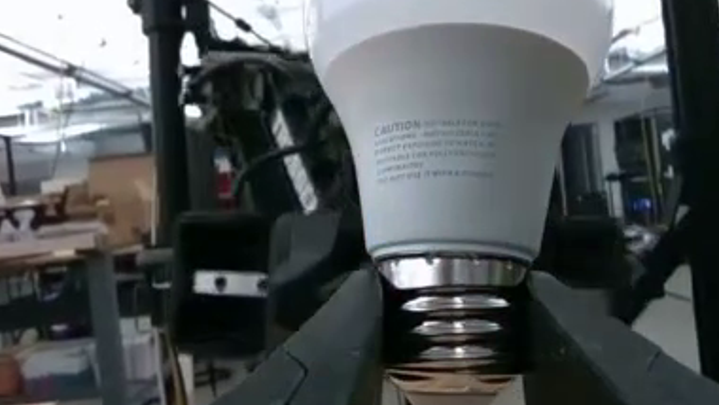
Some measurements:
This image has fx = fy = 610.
The depth of point (80, 316) is 2.66 m.
From where the picture was taken, point (112, 360) is about 2.27 m away.
Of point (110, 129) and point (292, 203), the camera is farther from point (110, 129).
Measured from the camera, the farther of point (29, 339) and point (105, 301) is point (29, 339).
